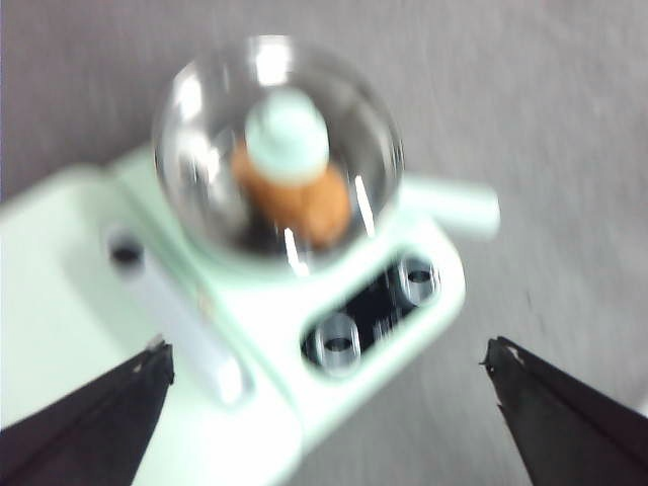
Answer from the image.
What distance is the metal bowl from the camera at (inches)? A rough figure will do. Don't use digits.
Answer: twelve inches
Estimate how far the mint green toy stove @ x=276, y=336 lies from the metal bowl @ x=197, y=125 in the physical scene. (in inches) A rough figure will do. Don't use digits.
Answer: six inches
